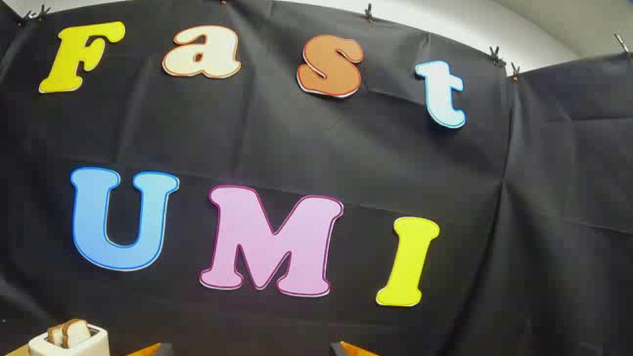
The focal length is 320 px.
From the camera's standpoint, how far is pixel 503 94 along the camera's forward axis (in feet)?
3.19

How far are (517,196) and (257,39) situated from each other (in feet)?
3.06

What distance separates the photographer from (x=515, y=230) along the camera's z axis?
84.0 cm

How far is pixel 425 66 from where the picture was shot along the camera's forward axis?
92.9 centimetres

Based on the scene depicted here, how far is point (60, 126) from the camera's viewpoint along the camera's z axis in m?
0.72

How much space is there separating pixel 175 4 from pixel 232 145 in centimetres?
61.3

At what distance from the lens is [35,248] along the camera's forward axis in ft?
2.17

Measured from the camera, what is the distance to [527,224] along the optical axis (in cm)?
80.8

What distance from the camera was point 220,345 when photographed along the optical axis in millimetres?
721

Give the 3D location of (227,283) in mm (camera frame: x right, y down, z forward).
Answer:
(-221, 304, 748)

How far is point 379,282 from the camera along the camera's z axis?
81.3 cm

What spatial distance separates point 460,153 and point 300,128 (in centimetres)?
47.9

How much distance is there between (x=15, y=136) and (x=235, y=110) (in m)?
0.75

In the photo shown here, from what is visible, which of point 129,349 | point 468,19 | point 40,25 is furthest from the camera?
point 468,19

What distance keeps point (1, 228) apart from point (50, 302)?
33.6 centimetres

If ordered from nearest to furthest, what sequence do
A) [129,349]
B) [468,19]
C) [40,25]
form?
[129,349] → [40,25] → [468,19]

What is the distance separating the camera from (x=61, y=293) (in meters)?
0.66

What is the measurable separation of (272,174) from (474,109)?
0.69 m

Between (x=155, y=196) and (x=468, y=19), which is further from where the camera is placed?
(x=468, y=19)

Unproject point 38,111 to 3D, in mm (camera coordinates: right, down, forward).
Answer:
(-844, -292, 711)

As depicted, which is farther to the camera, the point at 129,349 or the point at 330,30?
the point at 330,30

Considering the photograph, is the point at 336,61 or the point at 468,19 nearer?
the point at 336,61

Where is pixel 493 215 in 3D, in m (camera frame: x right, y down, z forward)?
(0.562, 0.110, 0.894)
